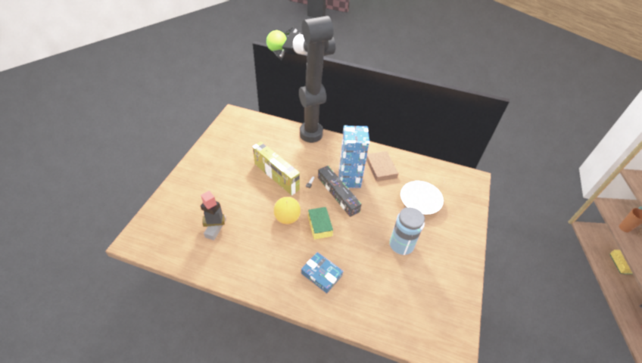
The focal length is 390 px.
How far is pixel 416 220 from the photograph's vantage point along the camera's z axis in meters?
1.044

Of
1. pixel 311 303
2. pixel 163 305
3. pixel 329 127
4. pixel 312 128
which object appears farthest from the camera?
pixel 329 127

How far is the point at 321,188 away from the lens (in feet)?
4.236

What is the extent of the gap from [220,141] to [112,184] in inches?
38.35

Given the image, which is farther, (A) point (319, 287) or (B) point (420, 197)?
(B) point (420, 197)

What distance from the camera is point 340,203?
124.0 cm

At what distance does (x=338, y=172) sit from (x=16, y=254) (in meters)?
1.537

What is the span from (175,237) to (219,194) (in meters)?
0.195

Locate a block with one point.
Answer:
(208, 200)

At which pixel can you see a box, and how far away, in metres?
(353, 156), 1.185 metres

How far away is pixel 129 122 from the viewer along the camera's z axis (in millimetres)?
2368

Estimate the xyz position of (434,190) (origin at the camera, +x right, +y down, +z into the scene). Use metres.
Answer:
(0.377, 0.029, 1.280)

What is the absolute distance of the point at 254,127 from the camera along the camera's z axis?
58.17 inches

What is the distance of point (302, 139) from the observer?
1.435 metres

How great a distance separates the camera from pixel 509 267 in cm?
182.1

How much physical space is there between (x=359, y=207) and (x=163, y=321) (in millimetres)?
981

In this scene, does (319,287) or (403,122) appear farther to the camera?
(403,122)

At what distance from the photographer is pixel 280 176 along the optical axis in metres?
1.250

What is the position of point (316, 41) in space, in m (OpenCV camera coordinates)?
(-0.014, -0.406, 1.126)
